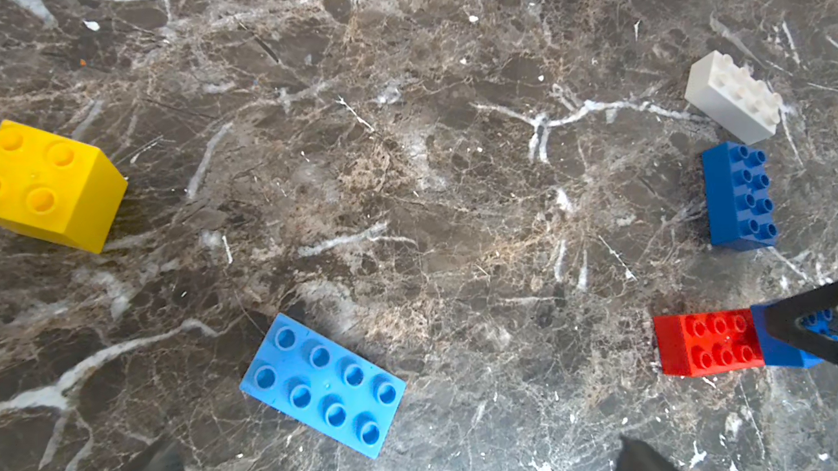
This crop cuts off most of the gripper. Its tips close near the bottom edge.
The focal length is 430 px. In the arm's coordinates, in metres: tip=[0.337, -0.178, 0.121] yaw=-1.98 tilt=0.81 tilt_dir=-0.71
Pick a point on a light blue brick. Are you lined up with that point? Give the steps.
Light blue brick: at (324, 386)
Spot straight below the gripper: (334, 417)
Offset right in the picture ≈ -0.004 m
Offset up in the picture ≈ 0.010 m
Picture right, in the arm's axes = (cos(yaw), sin(yaw)) = (cos(-1.98), sin(-1.98)) = (-0.398, -0.917)
Picture up, in the arm's axes = (-sin(yaw), cos(yaw)) = (0.917, -0.398)
Move = offset right × picture right + offset up × picture up = -0.004 × (-0.398, -0.917) + 0.010 × (0.917, -0.398) = (0.011, 0.000) m
Goal = tip + move = (0.337, -0.178) + (0.011, 0.000) = (0.348, -0.178) m
Length of the move = √(0.011² + 0.000²) = 0.011 m
Lined up (within 0.02 m)? 0.011 < 0.02, so yes
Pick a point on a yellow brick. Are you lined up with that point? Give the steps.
Yellow brick: at (41, 183)
Spot straight below the gripper: (334, 417)
Offset right in the picture ≈ -0.108 m
Offset up in the picture ≈ 0.075 m
Picture right, in the arm's axes = (cos(yaw), sin(yaw)) = (cos(-1.98), sin(-1.98)) = (-0.398, -0.917)
Picture up, in the arm's axes = (-sin(yaw), cos(yaw)) = (0.917, -0.398)
Move = offset right × picture right + offset up × picture up = -0.108 × (-0.398, -0.917) + 0.075 × (0.917, -0.398) = (0.112, 0.069) m
Goal = tip + move = (0.337, -0.178) + (0.112, 0.069) = (0.449, -0.109) m
Length of the move = √(0.112² + 0.069²) = 0.132 m
Lined up (within 0.02 m)? 0.132 ≥ 0.02, so no
